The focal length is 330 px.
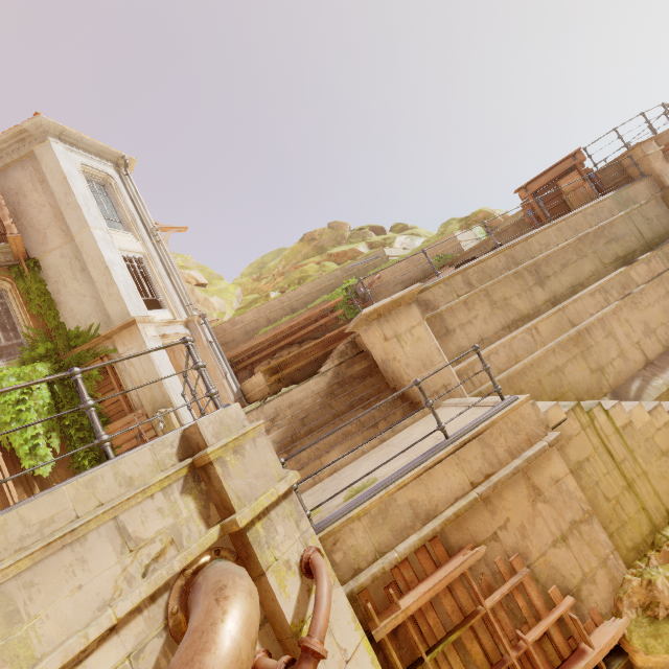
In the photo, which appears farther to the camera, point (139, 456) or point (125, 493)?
point (139, 456)

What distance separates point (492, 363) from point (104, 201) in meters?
16.2

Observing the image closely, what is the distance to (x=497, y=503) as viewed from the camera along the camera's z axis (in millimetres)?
4676

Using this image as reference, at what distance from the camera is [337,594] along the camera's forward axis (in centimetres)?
355

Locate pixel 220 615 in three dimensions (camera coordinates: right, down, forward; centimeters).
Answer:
(-80, 197, 235)

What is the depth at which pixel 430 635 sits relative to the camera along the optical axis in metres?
4.14

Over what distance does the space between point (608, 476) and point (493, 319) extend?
4355mm

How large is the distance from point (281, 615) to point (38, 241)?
1518 cm

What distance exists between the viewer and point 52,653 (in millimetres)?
2207

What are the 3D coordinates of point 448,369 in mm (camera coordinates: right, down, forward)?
(2538, 777, 7418)

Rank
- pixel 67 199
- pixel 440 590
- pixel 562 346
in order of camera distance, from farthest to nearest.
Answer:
pixel 67 199 > pixel 562 346 > pixel 440 590

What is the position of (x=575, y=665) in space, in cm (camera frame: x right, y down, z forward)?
(307, 421, 426)

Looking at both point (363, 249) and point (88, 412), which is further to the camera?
point (363, 249)

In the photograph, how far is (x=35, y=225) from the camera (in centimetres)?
1241

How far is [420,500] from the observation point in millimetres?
4484

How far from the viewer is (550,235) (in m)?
9.63

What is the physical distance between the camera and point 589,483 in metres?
5.07

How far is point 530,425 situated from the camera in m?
5.02

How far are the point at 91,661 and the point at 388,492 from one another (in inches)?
125

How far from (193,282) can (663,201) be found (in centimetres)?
2197

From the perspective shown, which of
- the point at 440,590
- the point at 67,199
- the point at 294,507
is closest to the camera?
the point at 294,507

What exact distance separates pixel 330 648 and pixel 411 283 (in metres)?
14.6
